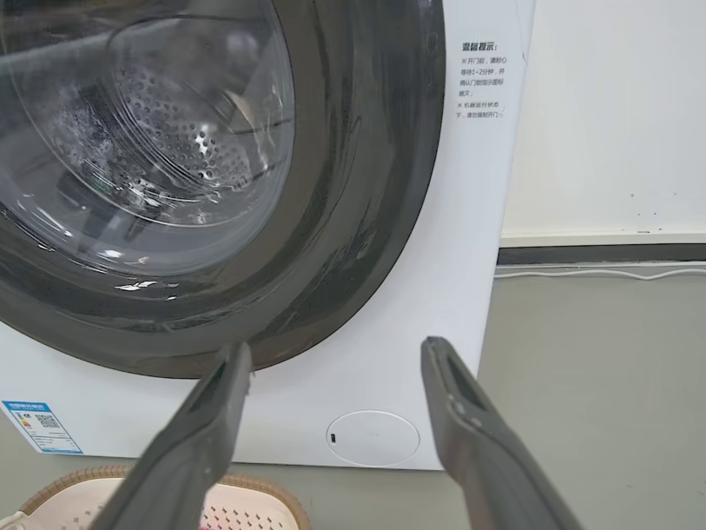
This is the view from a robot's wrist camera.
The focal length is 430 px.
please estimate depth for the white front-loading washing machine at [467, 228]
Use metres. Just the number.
0.402
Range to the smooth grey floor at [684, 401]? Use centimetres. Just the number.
68.9
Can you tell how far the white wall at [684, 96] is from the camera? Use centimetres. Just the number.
87.6
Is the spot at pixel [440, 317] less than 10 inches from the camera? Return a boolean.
false
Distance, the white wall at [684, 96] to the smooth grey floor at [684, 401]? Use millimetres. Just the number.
586
